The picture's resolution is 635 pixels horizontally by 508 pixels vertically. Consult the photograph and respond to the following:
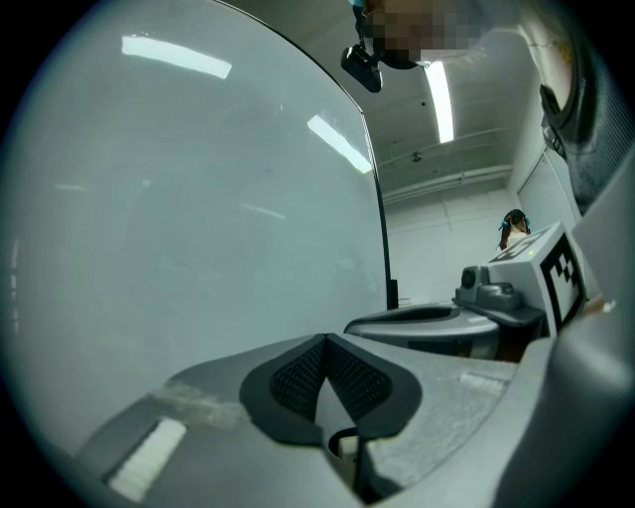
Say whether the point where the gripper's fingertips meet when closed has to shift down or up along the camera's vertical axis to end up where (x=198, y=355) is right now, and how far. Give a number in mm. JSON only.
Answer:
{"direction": "down", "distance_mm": 23}

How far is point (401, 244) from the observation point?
9.298ft

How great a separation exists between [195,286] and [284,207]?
0.355 ft

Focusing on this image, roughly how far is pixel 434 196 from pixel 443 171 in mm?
557

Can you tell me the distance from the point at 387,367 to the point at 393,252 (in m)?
3.225

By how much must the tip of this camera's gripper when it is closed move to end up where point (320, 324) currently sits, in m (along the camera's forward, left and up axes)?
(0.059, 0.007, -0.030)

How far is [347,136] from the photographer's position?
267mm

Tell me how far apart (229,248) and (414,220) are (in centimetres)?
340.6

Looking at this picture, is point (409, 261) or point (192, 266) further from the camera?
point (409, 261)

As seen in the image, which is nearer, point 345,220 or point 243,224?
point 243,224

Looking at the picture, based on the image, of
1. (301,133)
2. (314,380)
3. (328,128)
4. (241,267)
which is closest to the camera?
(314,380)

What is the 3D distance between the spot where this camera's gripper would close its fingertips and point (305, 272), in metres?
0.066

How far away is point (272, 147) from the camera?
0.141m

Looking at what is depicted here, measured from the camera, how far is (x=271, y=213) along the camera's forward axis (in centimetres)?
13.9

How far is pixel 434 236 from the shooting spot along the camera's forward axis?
2.448m

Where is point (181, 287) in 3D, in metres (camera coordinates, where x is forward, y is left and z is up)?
(0.083, 0.098, -0.023)

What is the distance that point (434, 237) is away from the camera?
8.017ft

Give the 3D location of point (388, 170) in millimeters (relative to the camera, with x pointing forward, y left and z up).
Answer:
(2708, -1426, 1773)

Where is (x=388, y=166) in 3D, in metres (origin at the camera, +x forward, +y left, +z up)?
(2.634, -1.399, 1.820)

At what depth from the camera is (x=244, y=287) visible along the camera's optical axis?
0.116 m

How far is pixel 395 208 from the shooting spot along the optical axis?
306.7cm

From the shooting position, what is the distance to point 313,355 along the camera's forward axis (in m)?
0.081

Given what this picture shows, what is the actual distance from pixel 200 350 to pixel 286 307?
8.4 centimetres

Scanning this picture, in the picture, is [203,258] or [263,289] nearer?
[203,258]

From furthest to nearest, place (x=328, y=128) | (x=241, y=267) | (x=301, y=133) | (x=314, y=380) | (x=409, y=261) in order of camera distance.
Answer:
(x=409, y=261)
(x=328, y=128)
(x=301, y=133)
(x=241, y=267)
(x=314, y=380)

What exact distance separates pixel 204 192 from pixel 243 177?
0.127ft

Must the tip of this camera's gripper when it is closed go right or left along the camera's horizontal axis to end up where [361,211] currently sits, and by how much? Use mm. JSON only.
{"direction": "right", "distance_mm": 66}
